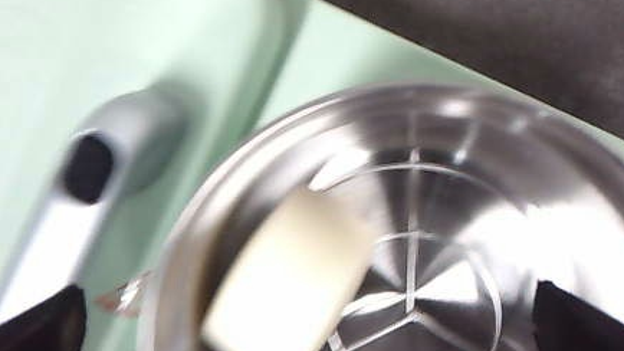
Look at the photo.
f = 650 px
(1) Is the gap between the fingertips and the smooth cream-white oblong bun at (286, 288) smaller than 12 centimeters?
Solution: Yes.
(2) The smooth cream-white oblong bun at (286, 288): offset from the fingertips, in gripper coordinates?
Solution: 0.7 centimeters to the left / 3.5 centimeters down / 5.9 centimeters forward.
